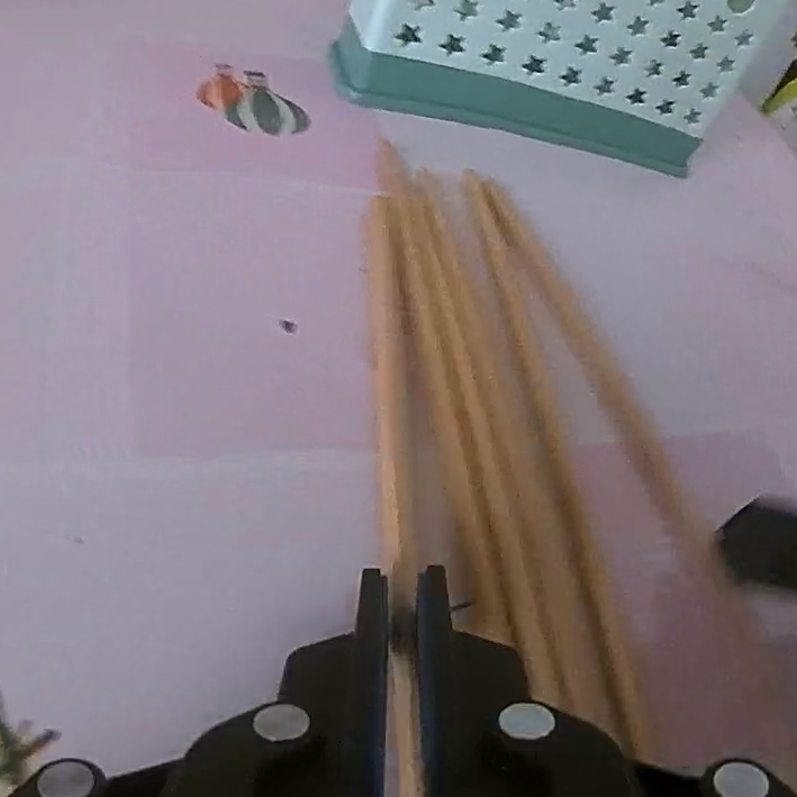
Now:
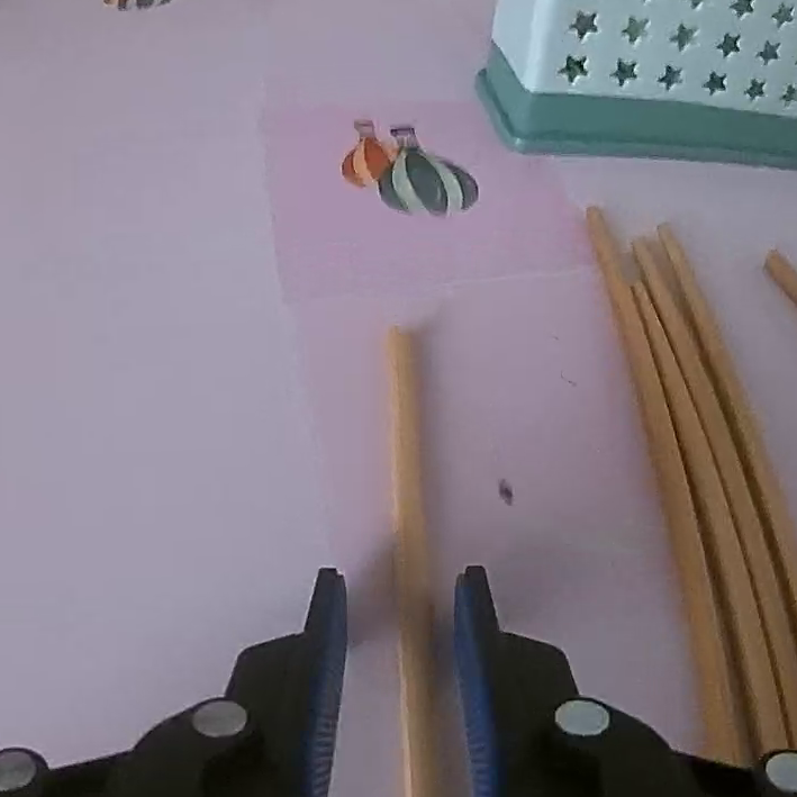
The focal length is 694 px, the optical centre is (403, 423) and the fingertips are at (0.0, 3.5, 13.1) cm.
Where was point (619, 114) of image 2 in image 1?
[446, 82]
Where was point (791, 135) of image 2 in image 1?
[604, 124]
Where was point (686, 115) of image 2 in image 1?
[506, 91]
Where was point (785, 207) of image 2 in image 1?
[589, 185]
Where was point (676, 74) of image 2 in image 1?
[499, 52]
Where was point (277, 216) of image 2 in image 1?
[134, 120]
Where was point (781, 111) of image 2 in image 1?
[595, 100]
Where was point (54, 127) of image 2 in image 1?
out of view
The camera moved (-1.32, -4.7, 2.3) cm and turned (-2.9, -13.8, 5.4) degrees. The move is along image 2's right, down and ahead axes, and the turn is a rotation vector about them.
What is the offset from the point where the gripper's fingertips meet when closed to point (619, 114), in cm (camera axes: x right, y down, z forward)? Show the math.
Match in image 1: (446, 82)
Lens distortion: noticeable, but triangulation still works here
With the camera's turn undone = (446, 82) rotated by (2.9, 13.8, -5.4) degrees = (586, 11)
Shift in y = 11 - 114 = -103 px
Pixels from centre = 11 - 423 = -412 px
Depth = (focal length × move down - pixels from centre × move ahead) / shift = (694 × (-4.7) - (-412) × 2.3) / (-103) = (-3261.8 - (-947.6)) / (-103) = -2314.2 / (-103) = 22.5 cm
Right of the camera ≈ 7.8 cm
Down from the camera ≈ -11.2 cm
Offset = (right, down, depth) - fingertips = (7.8, -11.2, 22.5) - (0.0, 3.5, 13.1) = (7.8, -14.7, 9.4) cm
Between the fingers? no
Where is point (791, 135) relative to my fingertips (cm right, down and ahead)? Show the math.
Match in image 1: (604, 124)
Lens distortion: too large to triangulate
Depth ≈ 23.1 cm
Right of the camera ≈ 15.7 cm
Down from the camera ≈ -11.7 cm
Offset = (right, down, depth) - fingertips = (15.7, -11.7, 23.1) - (0.0, 3.5, 13.1) = (15.7, -15.2, 10.0) cm
Between the fingers? no
